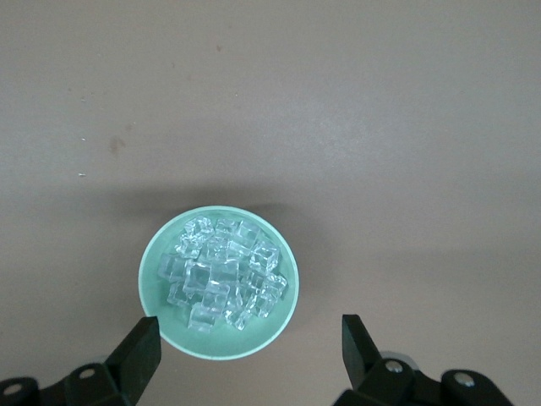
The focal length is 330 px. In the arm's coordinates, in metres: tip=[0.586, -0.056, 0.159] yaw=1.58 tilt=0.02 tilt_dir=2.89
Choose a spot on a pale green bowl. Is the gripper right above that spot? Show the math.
Pale green bowl: pixel (226, 342)
Spot straight below the gripper: (258, 255)
Gap right in the image ≈ -0.031 m
Gap up in the image ≈ -0.081 m
Image right, in the arm's axes = (cos(yaw), sin(yaw)) = (cos(1.58), sin(1.58)) = (-0.009, 1.000)
Image up, in the arm's axes = (-sin(yaw), cos(yaw)) = (-1.000, -0.009)
Move = gap right × image right + gap up × image up = -0.031 × (-0.009, 1.000) + (-0.081) × (-1.000, -0.009) = (0.081, -0.030) m
Goal = tip + move = (0.586, -0.056) + (0.081, -0.030) = (0.667, -0.086) m
Length of the move = √(0.081² + (-0.030)²) = 0.086 m
Lined up (within 0.02 m)? 0.086 ≥ 0.02, so no
